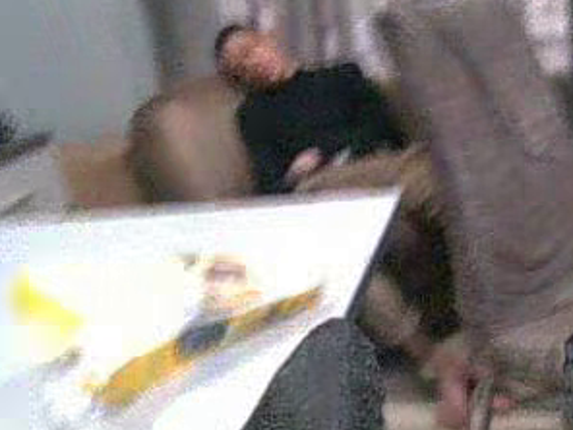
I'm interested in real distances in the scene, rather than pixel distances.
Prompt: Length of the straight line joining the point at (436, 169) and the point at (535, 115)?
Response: I'd say 26.7 cm.

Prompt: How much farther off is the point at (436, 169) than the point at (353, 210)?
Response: Just about 24.1 cm.

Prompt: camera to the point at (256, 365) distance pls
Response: 49.8 cm or so.

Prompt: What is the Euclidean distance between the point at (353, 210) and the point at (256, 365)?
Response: approx 33.4 cm

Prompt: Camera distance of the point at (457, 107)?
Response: Its depth is about 108.0 cm.

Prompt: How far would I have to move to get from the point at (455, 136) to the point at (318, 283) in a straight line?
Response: 57.5 cm or so.

